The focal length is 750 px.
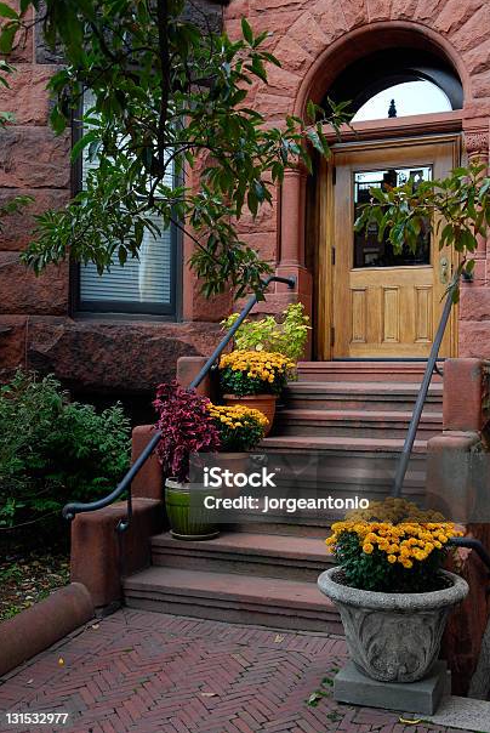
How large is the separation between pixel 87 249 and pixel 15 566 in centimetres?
318

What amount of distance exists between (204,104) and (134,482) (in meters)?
3.69

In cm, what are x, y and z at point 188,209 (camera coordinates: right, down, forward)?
(-33, -92, 435)

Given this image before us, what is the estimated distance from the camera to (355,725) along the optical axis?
339 cm

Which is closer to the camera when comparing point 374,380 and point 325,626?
point 325,626

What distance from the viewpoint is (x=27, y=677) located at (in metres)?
3.94

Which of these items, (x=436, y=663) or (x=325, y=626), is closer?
(x=436, y=663)

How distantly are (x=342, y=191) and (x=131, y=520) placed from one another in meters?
5.01

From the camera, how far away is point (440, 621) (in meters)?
3.62

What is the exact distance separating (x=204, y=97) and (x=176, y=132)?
92cm

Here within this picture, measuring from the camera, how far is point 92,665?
4.05 metres

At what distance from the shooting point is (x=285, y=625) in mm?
4540

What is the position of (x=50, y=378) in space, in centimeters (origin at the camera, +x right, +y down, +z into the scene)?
(-186, 11, 713)

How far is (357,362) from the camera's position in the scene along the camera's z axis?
783 cm

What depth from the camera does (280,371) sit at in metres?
6.41

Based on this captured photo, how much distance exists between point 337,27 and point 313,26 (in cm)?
27

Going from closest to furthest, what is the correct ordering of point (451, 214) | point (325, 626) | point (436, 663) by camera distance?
point (451, 214)
point (436, 663)
point (325, 626)

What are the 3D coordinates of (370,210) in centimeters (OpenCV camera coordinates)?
(55, -68, 326)

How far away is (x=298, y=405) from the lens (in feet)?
22.1

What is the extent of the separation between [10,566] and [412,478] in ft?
11.1

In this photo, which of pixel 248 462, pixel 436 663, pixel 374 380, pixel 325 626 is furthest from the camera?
pixel 374 380

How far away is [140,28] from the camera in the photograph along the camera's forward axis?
266 cm

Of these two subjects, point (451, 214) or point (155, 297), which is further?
point (155, 297)
